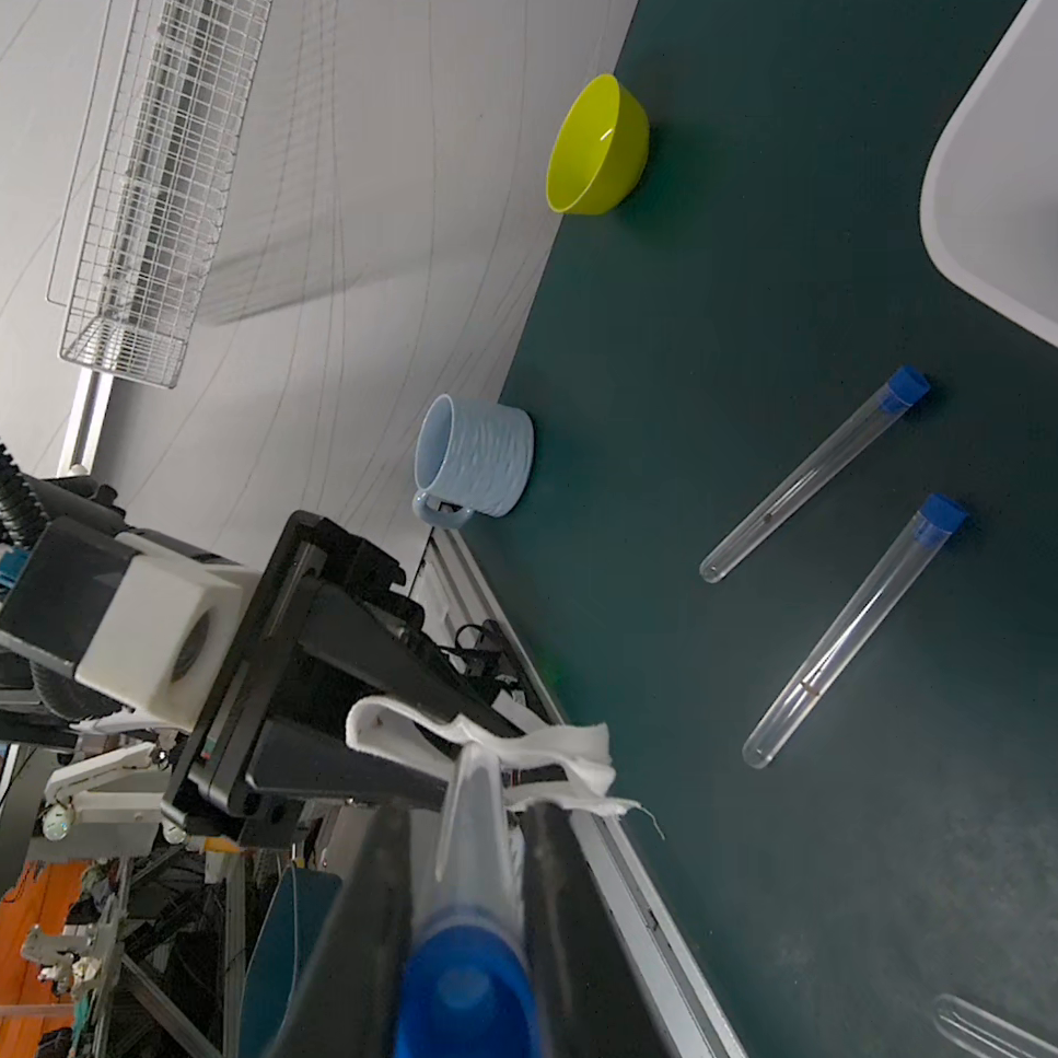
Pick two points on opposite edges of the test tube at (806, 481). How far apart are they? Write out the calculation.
Real size: about 15.8 cm
Endpoints: (704, 580), (920, 373)
Size in pixels = sqrt((920 - 704)^2 + (580 - 373)^2) = 299 px
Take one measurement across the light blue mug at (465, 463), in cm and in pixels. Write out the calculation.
Real size: about 10.9 cm
Endpoints: (415, 456), (529, 474)
Size in pixels = sqrt((529 - 415)^2 + (474 - 456)^2) = 115 px
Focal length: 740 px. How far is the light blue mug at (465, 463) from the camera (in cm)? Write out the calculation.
Depth = focal length * real size / size in pixels = 740 * 10.9 / 115 = 70.1 cm
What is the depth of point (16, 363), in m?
0.676
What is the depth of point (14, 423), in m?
0.689
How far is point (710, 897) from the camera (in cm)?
38.2
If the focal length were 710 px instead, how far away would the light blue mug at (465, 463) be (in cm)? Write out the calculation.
Depth = focal length * real size / size in pixels = 710 * 10.9 / 115 = 67.3 cm
